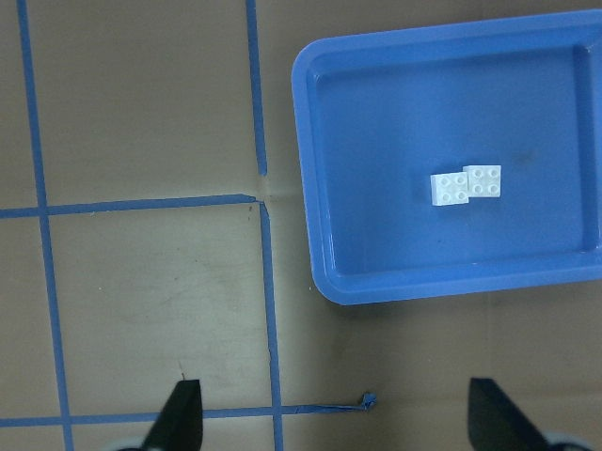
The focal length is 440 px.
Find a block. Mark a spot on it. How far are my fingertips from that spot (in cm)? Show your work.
Where the fingertips would meet: pixel (337, 383), depth ≈ 16.0 cm
Block: pixel (448, 187), depth ≈ 44.5 cm
Ahead = object depth − fingertip depth = 44.5 − 16.0 = 28.5 cm
Right of the fingertips ≈ 13.5 cm
Down from the fingertips ≈ -9.8 cm
Straight-line distance = √(ahead² + right² + down²) = √(28.5² + 13.5² + (-9.8)²) = 33.0 cm
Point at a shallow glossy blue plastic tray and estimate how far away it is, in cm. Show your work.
Position in the image: (400, 107)
Opposite edges: (444, 25), (472, 291)
Apparent span = √((472 − 444)² + (291 − 25)²) = 267 px
Physical span ≈ 26.6 cm
Distance from the camera = focal length × physical span / apparent span = 440 × 26.6 / 267 = 43.8 cm
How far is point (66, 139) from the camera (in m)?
0.47
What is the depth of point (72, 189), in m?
0.47
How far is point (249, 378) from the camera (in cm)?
48.8
